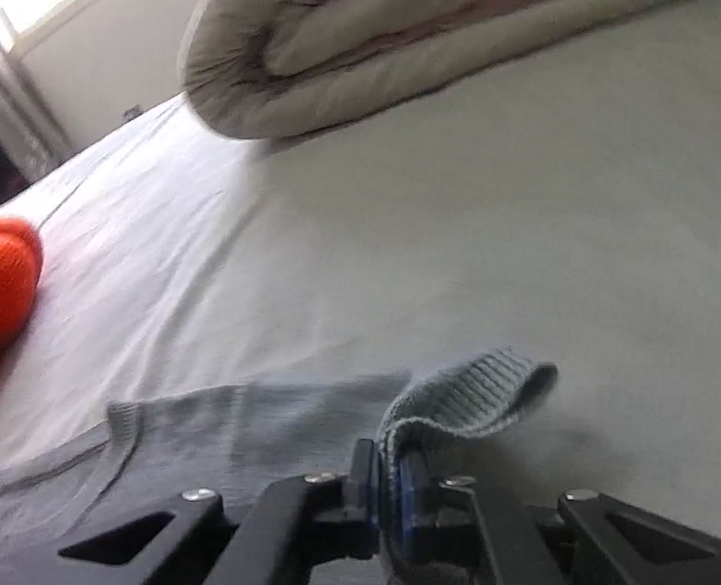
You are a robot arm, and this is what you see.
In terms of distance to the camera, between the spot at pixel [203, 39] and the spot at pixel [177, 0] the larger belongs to the spot at pixel [177, 0].
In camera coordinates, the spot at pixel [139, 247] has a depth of 53 cm.
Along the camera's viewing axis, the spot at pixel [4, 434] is 38 cm out.
